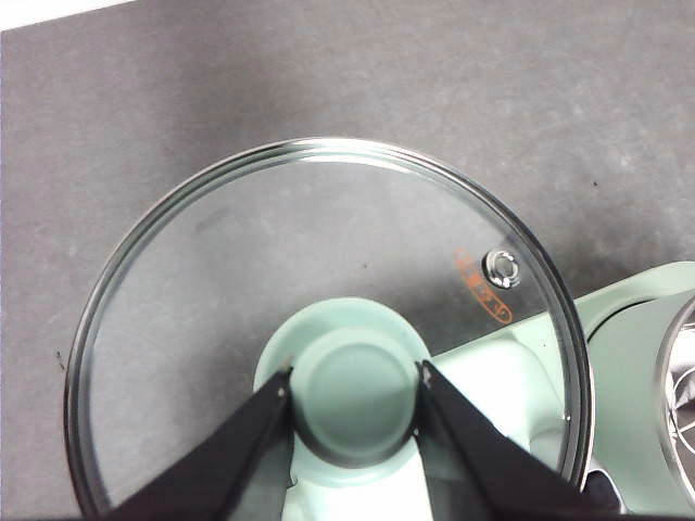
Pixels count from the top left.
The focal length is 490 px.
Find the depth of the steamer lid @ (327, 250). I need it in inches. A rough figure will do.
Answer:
16 inches.
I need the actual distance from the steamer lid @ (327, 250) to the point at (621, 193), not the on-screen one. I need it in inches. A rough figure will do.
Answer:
11 inches.
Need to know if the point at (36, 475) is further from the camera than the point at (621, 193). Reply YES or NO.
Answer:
NO.
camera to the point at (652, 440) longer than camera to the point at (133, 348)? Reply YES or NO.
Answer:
NO.
